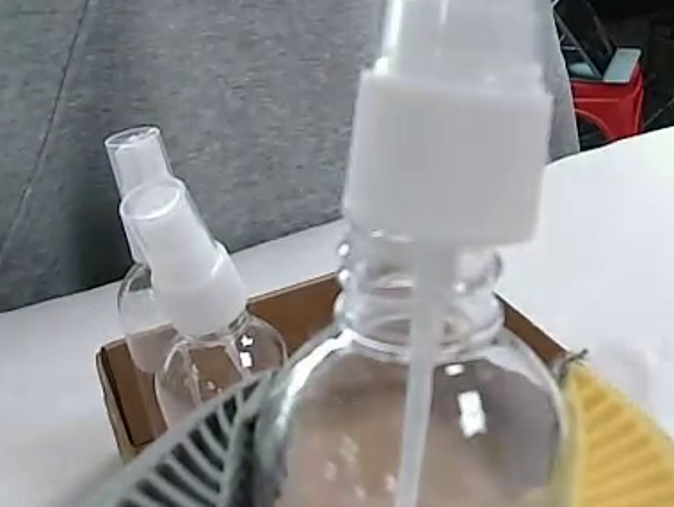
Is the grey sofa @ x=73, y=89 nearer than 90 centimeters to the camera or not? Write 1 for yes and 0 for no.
1
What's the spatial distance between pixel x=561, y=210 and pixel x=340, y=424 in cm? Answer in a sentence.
Pixel x=561, y=210 and pixel x=340, y=424 are 41.7 centimeters apart.
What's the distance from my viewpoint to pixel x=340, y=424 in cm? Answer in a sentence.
Relative to the camera, pixel x=340, y=424 sits at a depth of 9.5 centimeters.
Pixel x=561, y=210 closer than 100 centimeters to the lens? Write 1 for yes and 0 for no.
1
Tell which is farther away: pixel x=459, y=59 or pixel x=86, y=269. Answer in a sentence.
Between pixel x=86, y=269 and pixel x=459, y=59, the one that lies farther from the camera is pixel x=86, y=269.
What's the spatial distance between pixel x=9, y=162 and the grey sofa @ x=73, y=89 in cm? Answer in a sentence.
Taking depth into account, pixel x=9, y=162 and the grey sofa @ x=73, y=89 are 5.7 centimeters apart.
